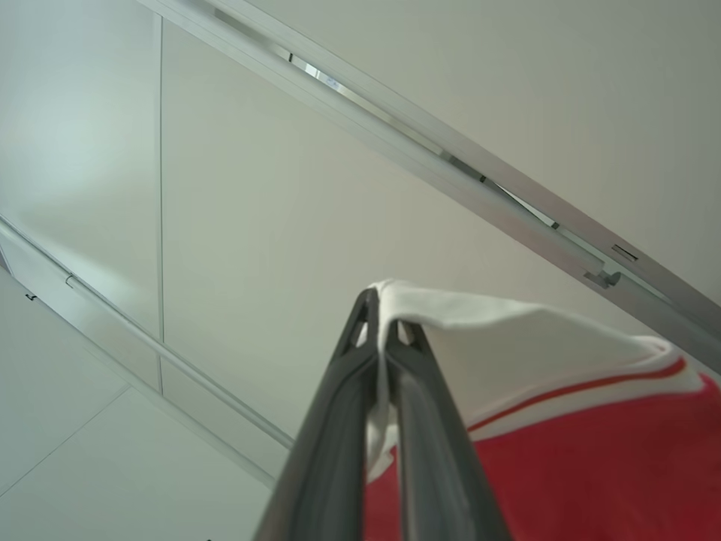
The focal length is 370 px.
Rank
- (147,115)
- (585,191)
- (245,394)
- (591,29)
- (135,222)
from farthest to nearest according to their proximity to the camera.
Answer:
1. (245,394)
2. (135,222)
3. (147,115)
4. (585,191)
5. (591,29)

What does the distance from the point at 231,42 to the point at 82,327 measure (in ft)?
3.19

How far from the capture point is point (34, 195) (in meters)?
0.82

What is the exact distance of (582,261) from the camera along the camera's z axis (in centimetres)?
43.9

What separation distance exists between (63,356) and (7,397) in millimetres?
142

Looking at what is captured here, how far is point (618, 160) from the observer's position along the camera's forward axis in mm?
367

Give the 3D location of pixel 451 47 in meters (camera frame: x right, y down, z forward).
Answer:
(0.093, -0.226, 0.371)

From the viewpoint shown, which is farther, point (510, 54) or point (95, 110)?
point (95, 110)

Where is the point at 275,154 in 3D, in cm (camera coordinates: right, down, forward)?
(-12.0, -16.5, 52.9)

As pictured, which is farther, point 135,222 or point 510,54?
point 135,222

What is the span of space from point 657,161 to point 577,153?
0.239 feet

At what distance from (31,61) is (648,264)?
38.33 inches

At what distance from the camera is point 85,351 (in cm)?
100.5

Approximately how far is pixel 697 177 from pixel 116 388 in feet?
3.99

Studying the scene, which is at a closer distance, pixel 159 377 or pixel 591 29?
pixel 591 29

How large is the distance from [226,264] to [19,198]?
58.5 centimetres

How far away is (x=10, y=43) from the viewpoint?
0.62 meters

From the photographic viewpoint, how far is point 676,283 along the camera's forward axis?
40.6cm

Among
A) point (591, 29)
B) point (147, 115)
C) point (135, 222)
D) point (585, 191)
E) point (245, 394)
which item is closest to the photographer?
point (591, 29)

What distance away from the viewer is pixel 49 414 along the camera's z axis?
2.947 feet

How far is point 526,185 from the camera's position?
1.377ft

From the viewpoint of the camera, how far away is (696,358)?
0.43 m

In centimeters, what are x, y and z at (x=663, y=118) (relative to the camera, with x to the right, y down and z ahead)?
(28.3, -14.2, 33.2)
